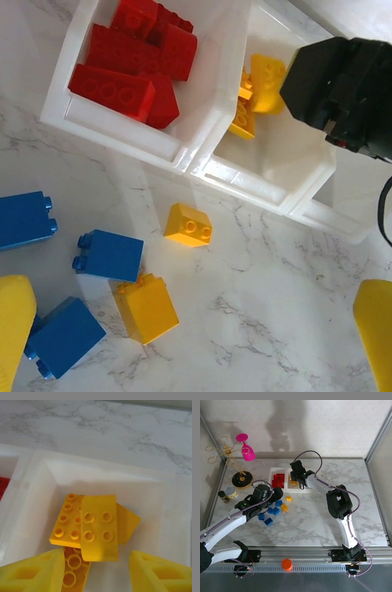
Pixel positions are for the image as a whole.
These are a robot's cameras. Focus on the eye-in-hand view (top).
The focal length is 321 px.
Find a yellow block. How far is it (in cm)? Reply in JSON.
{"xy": [145, 306], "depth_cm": 23.3}
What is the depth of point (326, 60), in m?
0.216
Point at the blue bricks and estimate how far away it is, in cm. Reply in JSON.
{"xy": [111, 254], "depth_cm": 22.9}
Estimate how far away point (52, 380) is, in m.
0.221
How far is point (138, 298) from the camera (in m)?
0.233
